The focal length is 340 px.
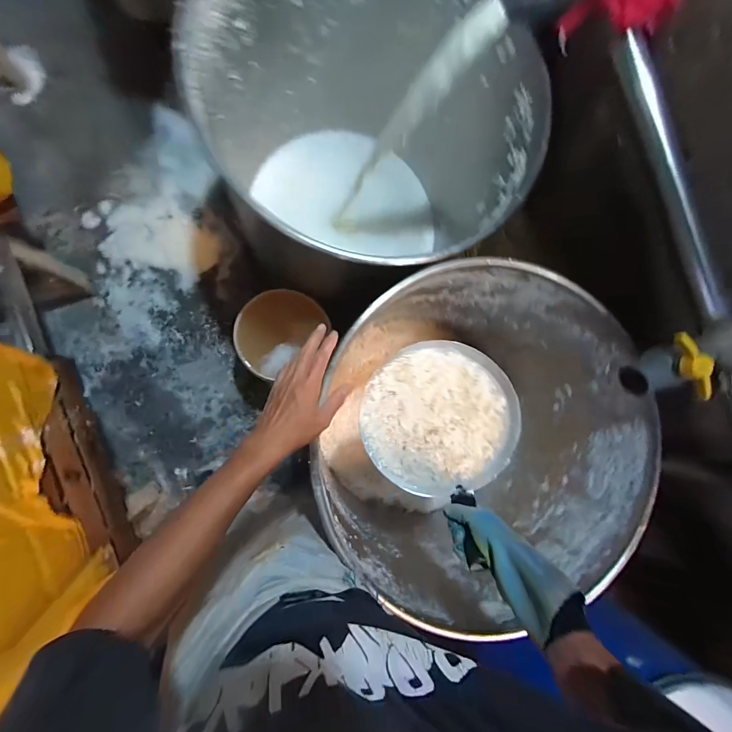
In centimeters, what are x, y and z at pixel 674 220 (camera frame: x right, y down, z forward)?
(64.7, -30.5, 70.4)

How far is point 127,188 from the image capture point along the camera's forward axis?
136.1 cm

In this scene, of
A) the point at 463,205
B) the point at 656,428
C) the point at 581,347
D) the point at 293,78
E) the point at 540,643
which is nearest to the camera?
the point at 540,643

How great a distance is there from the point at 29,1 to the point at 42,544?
183.1 centimetres

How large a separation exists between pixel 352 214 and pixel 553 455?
115.6 centimetres

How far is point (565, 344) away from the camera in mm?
940

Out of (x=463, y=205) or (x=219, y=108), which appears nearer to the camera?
(x=219, y=108)

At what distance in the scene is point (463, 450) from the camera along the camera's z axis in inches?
27.17

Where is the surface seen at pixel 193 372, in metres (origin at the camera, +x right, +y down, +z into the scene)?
(-0.691, 0.027, 1.349)

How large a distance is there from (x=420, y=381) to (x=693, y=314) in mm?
606

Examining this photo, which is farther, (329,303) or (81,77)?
(81,77)

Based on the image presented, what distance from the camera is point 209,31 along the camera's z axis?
755 millimetres

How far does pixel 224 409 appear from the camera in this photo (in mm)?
1373

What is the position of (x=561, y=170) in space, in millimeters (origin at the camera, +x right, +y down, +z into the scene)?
(567, -567, 973)

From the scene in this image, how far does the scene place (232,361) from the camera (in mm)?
1383

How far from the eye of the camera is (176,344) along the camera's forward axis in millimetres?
1341

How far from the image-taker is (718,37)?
601 mm

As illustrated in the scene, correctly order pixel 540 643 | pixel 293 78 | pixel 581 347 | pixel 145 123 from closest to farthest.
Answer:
pixel 540 643 < pixel 581 347 < pixel 293 78 < pixel 145 123

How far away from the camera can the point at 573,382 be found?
0.989 meters

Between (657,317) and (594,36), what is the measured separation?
64.7cm

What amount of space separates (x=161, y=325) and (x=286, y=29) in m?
1.049

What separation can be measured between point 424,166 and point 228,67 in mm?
678
